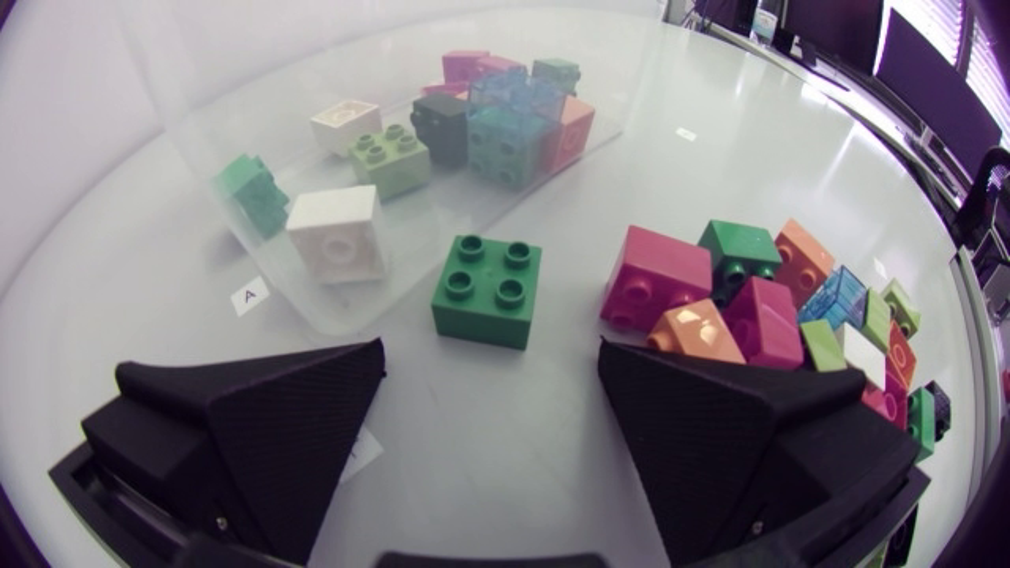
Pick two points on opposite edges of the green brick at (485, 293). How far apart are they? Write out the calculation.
Physical span ≈ 3.5 cm
Opposite edges: (476, 340), (495, 241)
Apparent span = √((495 - 476)² + (340 - 241)²) = 101 px
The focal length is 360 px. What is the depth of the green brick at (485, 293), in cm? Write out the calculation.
Distance = focal length · physical span / apparent span = 360 · 3.5 / 101 = 12.5 cm
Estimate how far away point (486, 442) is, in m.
0.10
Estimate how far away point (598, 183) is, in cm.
18.3
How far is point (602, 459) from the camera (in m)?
0.09
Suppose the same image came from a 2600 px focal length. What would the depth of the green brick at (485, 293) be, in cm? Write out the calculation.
Distance = focal length · physical span / apparent span = 2600 · 3.5 / 101 = 90.1 cm
